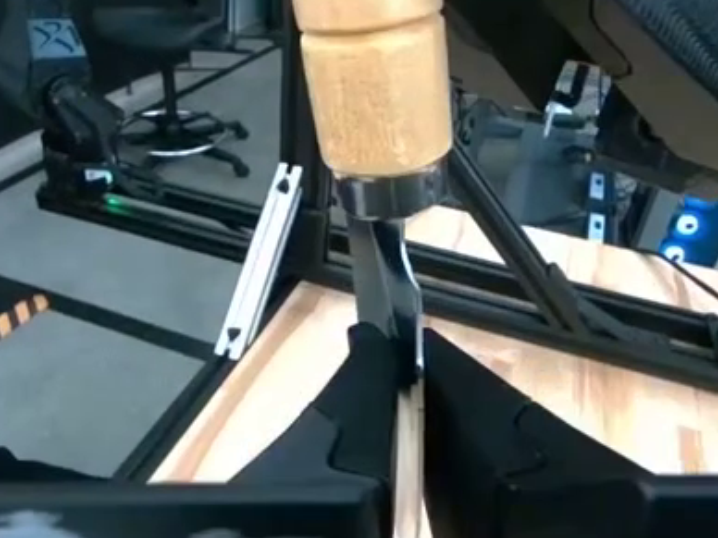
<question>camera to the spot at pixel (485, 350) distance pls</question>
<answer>18.2 inches</answer>
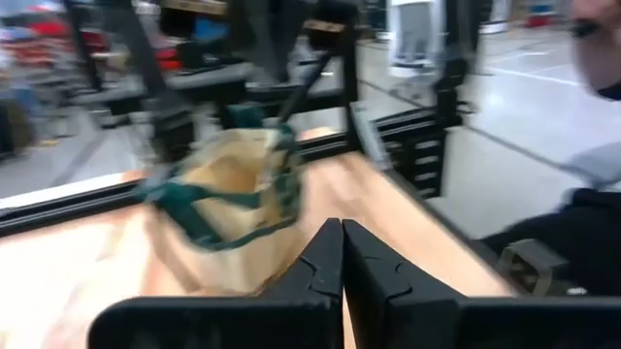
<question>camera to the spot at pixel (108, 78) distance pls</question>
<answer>35.8 inches</answer>
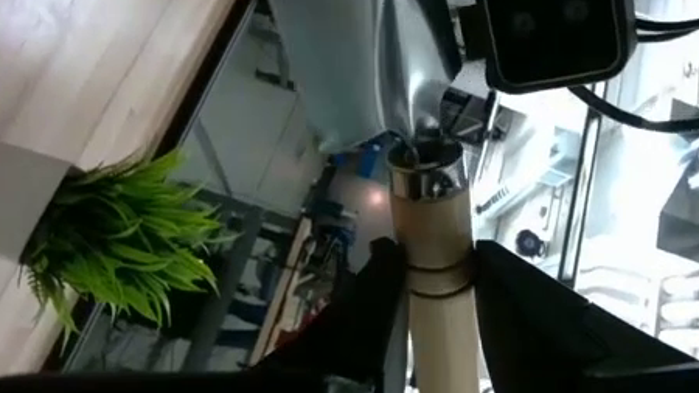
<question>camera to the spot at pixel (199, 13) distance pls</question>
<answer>23.0 inches</answer>
